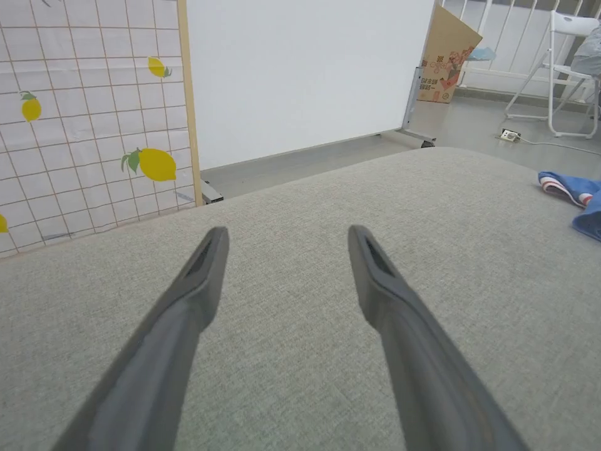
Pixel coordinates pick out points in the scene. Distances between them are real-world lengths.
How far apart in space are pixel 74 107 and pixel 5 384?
0.532 m

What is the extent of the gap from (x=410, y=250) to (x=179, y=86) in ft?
1.821

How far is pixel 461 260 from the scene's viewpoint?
239 mm

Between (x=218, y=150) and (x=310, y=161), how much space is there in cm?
40.1

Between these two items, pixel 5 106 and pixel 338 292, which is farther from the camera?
pixel 5 106

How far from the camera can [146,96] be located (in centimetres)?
55.2

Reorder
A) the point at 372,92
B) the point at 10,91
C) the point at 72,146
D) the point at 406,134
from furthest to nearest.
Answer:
1. the point at 406,134
2. the point at 372,92
3. the point at 72,146
4. the point at 10,91

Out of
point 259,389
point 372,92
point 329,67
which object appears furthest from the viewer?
point 372,92

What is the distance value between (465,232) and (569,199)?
217 mm

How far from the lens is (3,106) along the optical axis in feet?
1.382

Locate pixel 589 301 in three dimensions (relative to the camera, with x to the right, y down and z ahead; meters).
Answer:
(0.198, 0.052, 0.221)

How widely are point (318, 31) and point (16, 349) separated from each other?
98.2 cm

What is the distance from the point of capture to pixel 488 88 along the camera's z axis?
2.539m

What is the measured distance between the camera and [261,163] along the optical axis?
3.512ft

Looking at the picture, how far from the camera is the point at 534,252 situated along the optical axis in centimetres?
26.6

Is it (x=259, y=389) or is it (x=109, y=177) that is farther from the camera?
(x=109, y=177)

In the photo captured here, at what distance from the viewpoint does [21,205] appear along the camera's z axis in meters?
0.501

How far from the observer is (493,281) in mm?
223

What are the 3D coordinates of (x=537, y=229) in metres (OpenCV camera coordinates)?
(0.223, 0.004, 0.304)

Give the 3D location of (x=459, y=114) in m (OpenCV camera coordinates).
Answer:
(1.004, -0.706, 2.005)

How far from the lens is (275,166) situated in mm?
1082

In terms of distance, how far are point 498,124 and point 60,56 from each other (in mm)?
2148

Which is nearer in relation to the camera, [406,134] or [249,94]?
[249,94]
